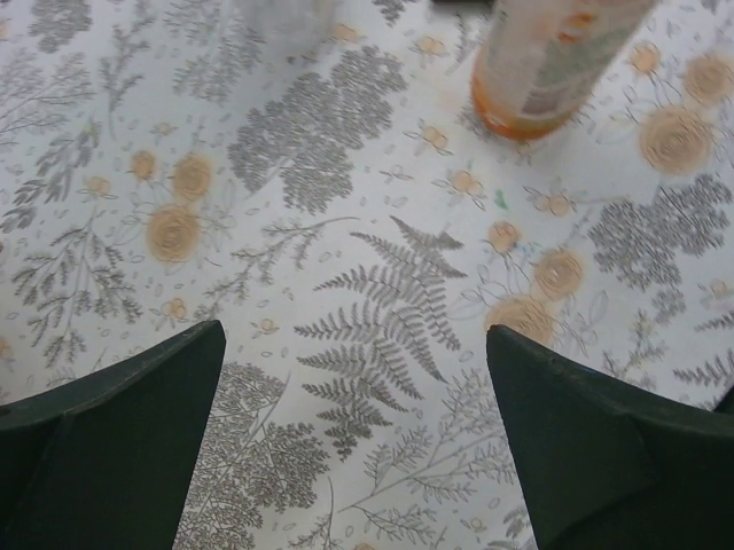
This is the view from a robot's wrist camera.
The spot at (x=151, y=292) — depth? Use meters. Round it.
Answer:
roughly 0.31 meters
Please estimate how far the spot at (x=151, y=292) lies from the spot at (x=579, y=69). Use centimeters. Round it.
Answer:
roughly 29 centimeters
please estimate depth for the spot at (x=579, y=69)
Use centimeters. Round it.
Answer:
roughly 21 centimeters
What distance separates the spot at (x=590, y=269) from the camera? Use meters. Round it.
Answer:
roughly 0.27 meters
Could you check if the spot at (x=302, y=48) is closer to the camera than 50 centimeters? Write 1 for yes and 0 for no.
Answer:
1
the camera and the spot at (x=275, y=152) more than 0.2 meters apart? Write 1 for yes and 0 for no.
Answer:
1
